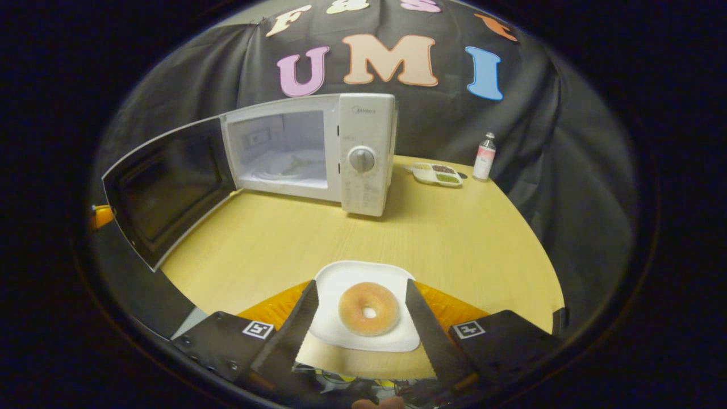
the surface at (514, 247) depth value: 27.1 cm
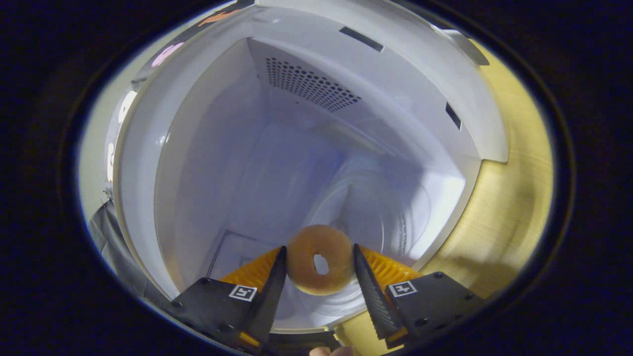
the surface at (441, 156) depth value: 8.7 cm
